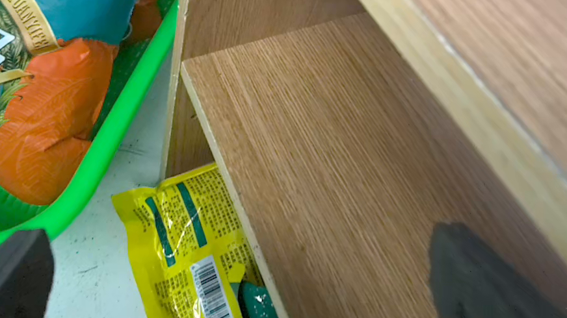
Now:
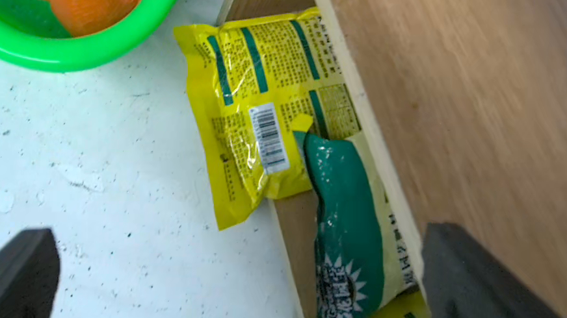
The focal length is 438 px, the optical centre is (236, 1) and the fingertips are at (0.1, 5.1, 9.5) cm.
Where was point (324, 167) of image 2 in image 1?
out of view
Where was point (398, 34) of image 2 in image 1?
[285, 183]
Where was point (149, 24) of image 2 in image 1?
[96, 176]
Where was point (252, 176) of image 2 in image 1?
out of view
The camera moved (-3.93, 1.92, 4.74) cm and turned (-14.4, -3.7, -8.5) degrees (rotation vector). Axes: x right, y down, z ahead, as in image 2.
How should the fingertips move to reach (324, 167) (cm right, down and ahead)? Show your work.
In image 1: out of view, so can't triangulate
Depth by eye ≈ 25.6 cm
Right of the camera ≈ 5.2 cm
Down from the camera ≈ 9.1 cm
From the fingertips = (right, down, depth) - fingertips = (5.2, 9.1, 25.6) - (0.1, 5.1, 9.5) = (5.1, 4.0, 16.1) cm
Would closing now pinch that exact spot? no
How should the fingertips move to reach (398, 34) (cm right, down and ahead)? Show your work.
In image 1: (285, 183)
Lens distortion: small
With the camera's turn undone = (285, 183) rotated by (14.4, 3.7, 8.5) degrees = (292, 72)
Shift in x = 292 - 398 = -106 px
Pixels from centre = 292 - 236 = 56 px
Depth = (focal length × move right - pixels from centre × move ahead) / shift = (438 × (-3.93) - 56 × 4.74) / (-106) = (-1721.34 - 265.44) / (-106) = -1986.78 / (-106) = 18.7 cm
Right of the camera = (x - centre x) × depth / focal length = (398 - 236) × 18.7 / 438 = 6.9 cm
Down from the camera = (y - centre y) × depth / focal length = (34 - 1) × 18.7 / 438 = 1.4 cm
From the fingertips = (right, down, depth) - fingertips = (6.9, 1.4, 18.7) - (0.1, 5.1, 9.5) = (6.8, -3.7, 9.2) cm
Would closing now pinch that exact spot? no
